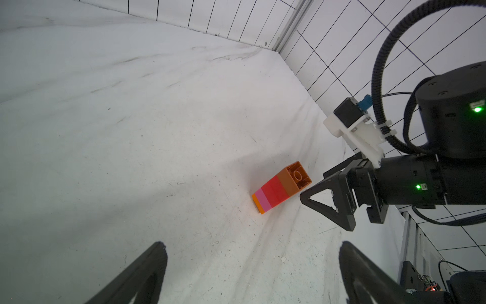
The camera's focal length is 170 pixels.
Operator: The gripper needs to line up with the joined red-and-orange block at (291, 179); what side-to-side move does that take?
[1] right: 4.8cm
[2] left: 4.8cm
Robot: [1]
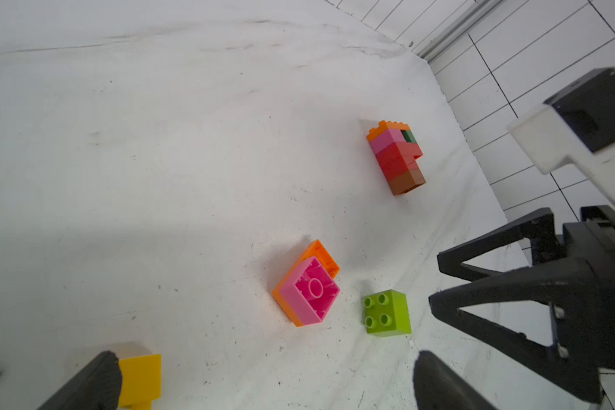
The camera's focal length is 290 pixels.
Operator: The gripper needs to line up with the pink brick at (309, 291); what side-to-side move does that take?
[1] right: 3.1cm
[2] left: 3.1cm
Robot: [1]
